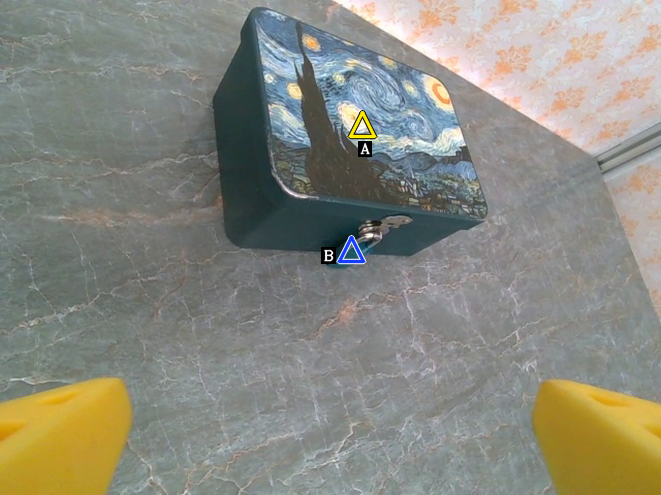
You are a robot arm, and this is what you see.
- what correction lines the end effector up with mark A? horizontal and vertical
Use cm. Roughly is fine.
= right: 2 / up: 3
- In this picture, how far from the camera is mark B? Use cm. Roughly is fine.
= 27
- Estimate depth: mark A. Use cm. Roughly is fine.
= 25
